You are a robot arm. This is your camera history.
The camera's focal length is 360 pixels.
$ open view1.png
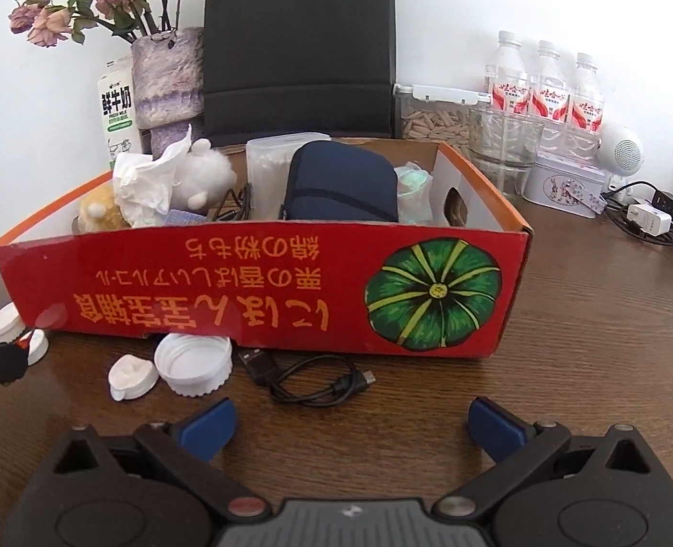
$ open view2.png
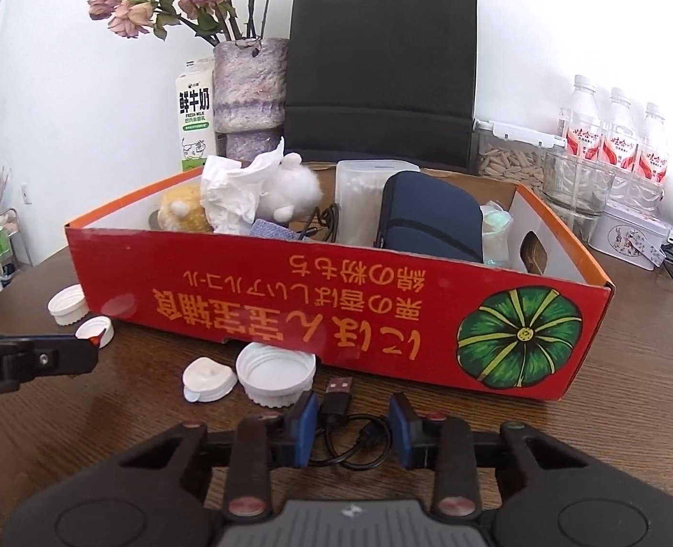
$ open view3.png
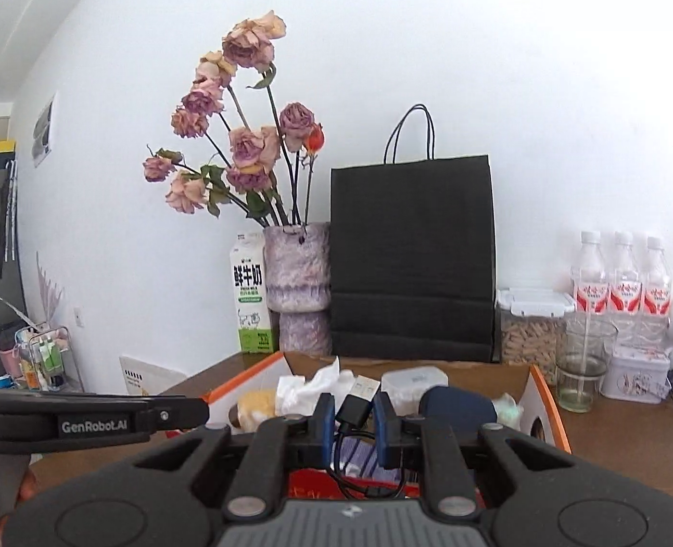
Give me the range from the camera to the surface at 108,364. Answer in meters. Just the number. 1.237
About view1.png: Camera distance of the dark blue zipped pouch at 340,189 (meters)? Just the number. 0.206
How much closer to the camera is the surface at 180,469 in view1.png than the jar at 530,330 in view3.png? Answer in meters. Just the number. 0.376
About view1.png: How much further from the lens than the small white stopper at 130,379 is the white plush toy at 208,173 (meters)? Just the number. 0.098
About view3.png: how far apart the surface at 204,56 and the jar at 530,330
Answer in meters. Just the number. 0.657
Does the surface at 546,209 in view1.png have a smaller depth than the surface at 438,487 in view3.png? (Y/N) N
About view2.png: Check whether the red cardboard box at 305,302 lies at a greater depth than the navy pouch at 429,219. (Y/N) N
